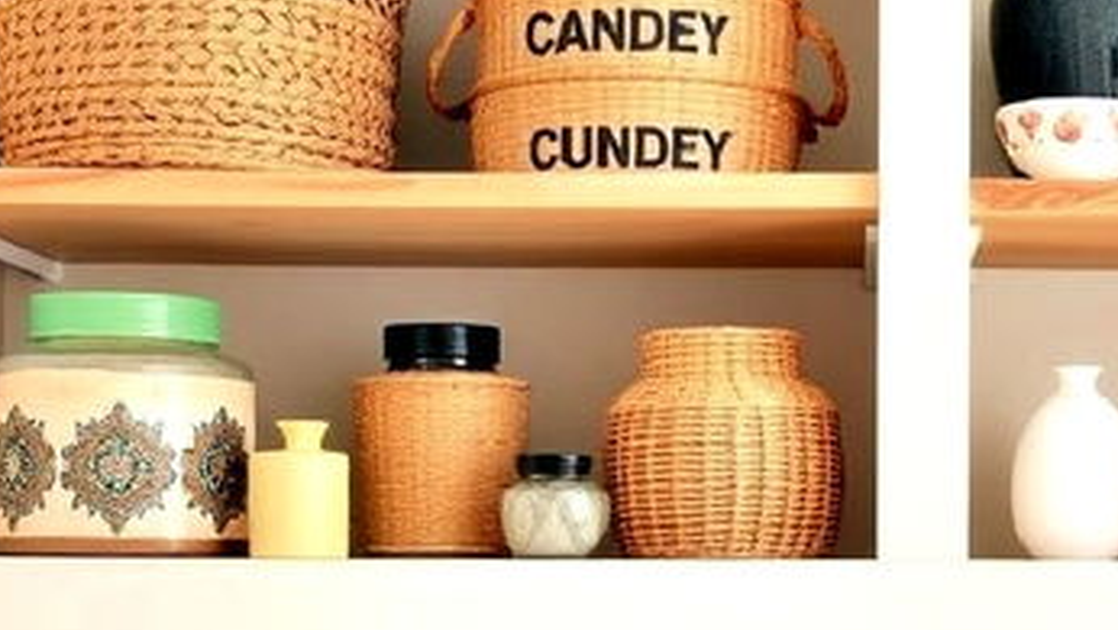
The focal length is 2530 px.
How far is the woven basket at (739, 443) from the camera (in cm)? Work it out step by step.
Edge pixels: (603, 447), (844, 447)
Actual size ≈ 19.4 cm
Size in pixels = 844 - 603 = 241 px
Distance from the camera = focal length × actual size / size in pixels = 2530 × 19.4 / 241 = 203.7 cm
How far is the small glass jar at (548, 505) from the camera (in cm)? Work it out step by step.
Edge pixels: (498, 507), (610, 506)
Actual size ≈ 9.0 cm
Size in pixels = √((610 - 498)² + (507 - 506)²) = 112 px
Distance from the camera = focal length × actual size / size in pixels = 2530 × 9.0 / 112 = 203.3 cm
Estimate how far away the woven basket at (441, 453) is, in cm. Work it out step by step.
Edge pixels: (440, 372), (440, 557)
Actual size ≈ 15.3 cm
Size in pixels = 557 - 372 = 185 px
Distance from the camera = focal length × actual size / size in pixels = 2530 × 15.3 / 185 = 209.2 cm
